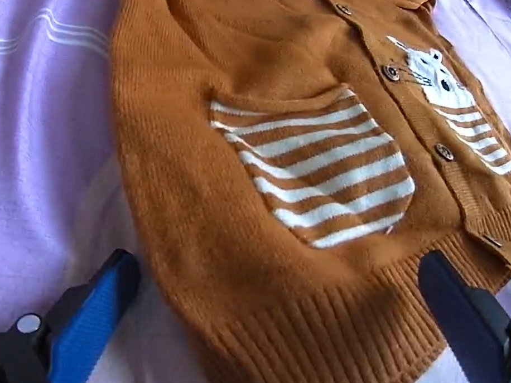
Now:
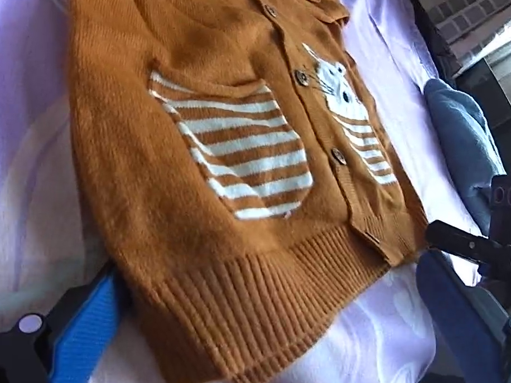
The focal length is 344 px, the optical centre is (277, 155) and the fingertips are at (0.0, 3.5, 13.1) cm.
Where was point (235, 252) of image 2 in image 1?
[309, 287]
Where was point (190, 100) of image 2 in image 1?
[261, 123]
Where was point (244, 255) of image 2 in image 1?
[321, 289]
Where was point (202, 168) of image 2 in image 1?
[267, 197]
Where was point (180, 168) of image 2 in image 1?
[239, 201]
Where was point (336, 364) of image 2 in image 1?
out of view
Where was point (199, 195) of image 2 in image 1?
[262, 228]
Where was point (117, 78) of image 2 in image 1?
[166, 116]
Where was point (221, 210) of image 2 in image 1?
[290, 242]
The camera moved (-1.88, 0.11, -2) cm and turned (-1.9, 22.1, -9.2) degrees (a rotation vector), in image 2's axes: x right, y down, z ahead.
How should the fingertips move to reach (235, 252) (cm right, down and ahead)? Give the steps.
Same point in image 1: (309, 287)
Lens distortion: small
Without the rotation = (309, 287) rotated by (1.9, -22.1, 9.2) degrees = (152, 273)
Disparity in x = 152 − 235 = -83 px
Pixels from centre = 152 − 277 = -125 px
Depth = (focal length × move right − pixels from centre × move ahead) / disparity = (344 × (-1.88) − (-125) × (-2)) / (-83) = (-646.72 − 250) / (-83) = -896.72 / (-83) = 10.8 cm
Right of the camera = (x − centre x) × depth / focal length = (235 − 277) × 10.8 / 344 = -1.3 cm
Down from the camera = (y − centre y) × depth / focal length = (252 − 155) × 10.8 / 344 = 3.0 cm
From the fingertips = (right, down, depth) − fingertips = (-1.3, 3.0, 10.8) − (0.0, 3.5, 13.1) = (-1.3, -0.5, -2.3) cm
Between the fingers? yes
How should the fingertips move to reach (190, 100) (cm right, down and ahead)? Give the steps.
Same point in image 1: (261, 123)
Lens distortion: small
Without the rotation = (261, 123) rotated by (1.9, -22.1, 9.2) degrees = (126, 94)
Disparity in x = 126 − 190 = -64 px
Pixels from centre = 126 − 277 = -151 px
Depth = (focal length × move right − pixels from centre × move ahead) / disparity = (344 × (-1.88) − (-151) × (-2)) / (-64) = (-646.72 − 302) / (-64) = -948.72 / (-64) = 14.8 cm
Right of the camera ≈ -3.9 cm
Down from the camera ≈ -2.5 cm
From the fingertips = (right, down, depth) − fingertips = (-3.9, -2.5, 14.8) − (0.0, 3.5, 13.1) = (-3.9, -6.0, 1.7) cm
Between the fingers? no
